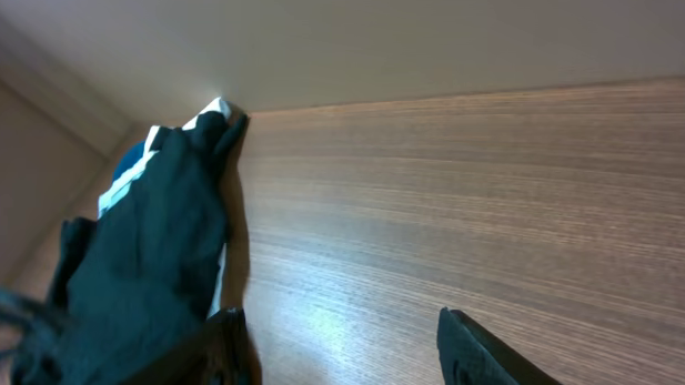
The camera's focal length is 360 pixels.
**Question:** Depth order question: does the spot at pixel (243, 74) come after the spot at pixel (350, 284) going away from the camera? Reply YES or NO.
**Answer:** YES.

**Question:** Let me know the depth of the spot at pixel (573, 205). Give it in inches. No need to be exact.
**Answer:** The range from the camera to the spot at pixel (573, 205) is 12 in.

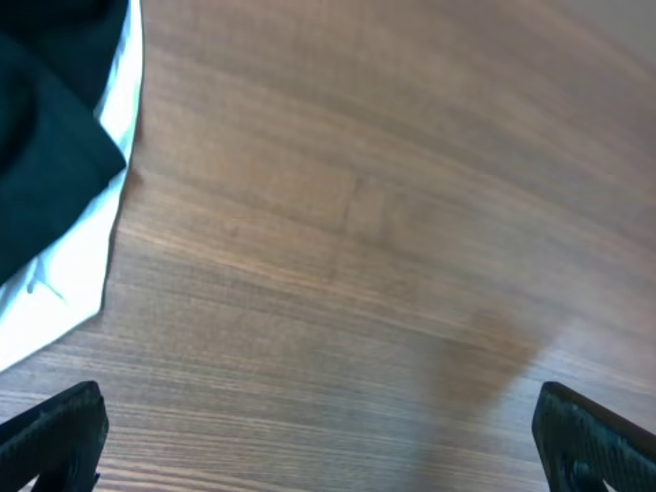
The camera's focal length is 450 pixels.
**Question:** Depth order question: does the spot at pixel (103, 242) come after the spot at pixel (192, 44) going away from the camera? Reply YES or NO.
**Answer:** NO.

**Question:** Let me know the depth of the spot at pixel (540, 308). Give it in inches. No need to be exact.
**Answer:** The range from the camera to the spot at pixel (540, 308) is 15 in.

